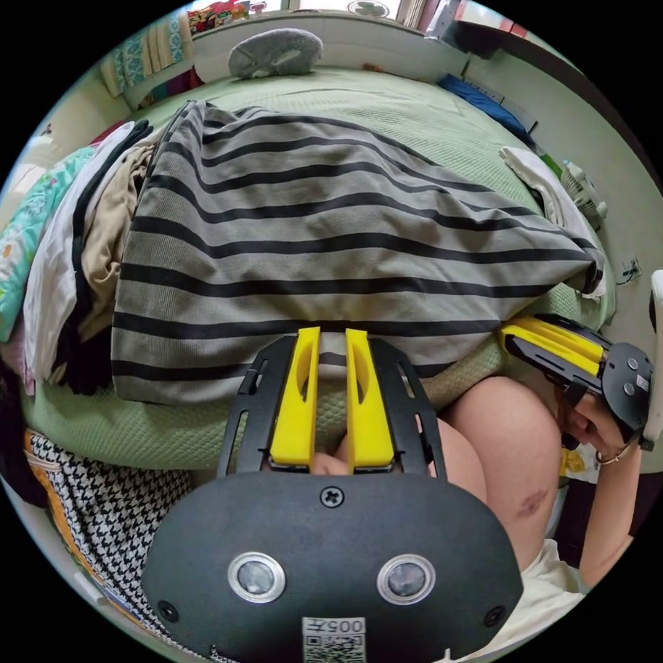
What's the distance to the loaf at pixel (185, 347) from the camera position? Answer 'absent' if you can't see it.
absent
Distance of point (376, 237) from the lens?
15.9 cm
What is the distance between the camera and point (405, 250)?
16.5 cm
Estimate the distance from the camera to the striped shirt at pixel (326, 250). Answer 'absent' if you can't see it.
16.0 cm
